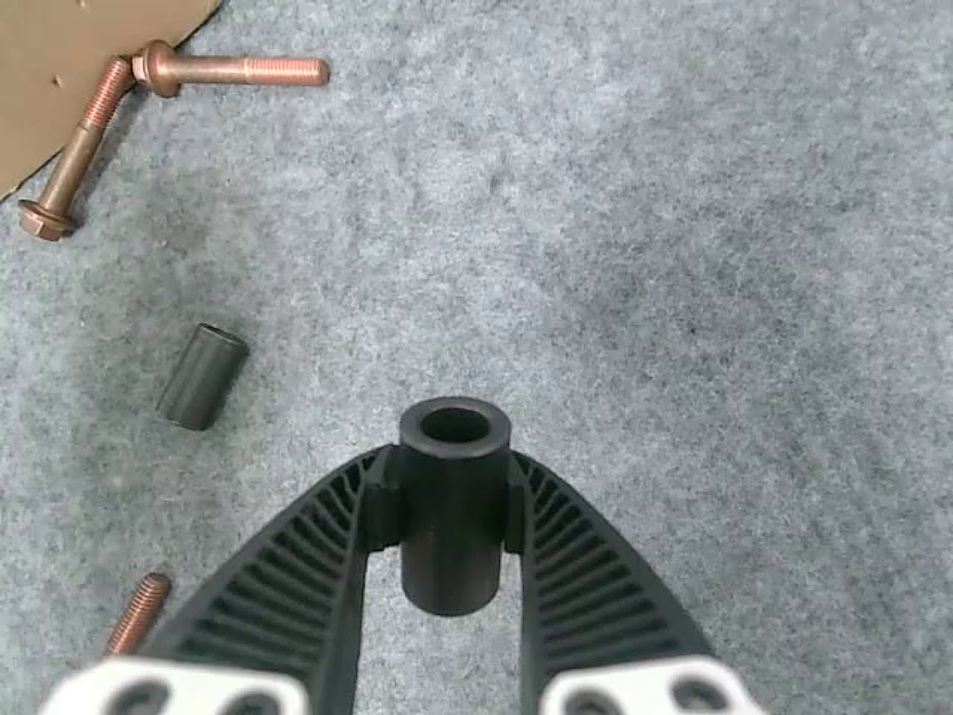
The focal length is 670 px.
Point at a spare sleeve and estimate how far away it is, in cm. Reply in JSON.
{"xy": [201, 377], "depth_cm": 23.4}
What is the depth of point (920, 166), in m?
0.195
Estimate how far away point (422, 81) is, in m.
0.239
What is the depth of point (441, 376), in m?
0.223
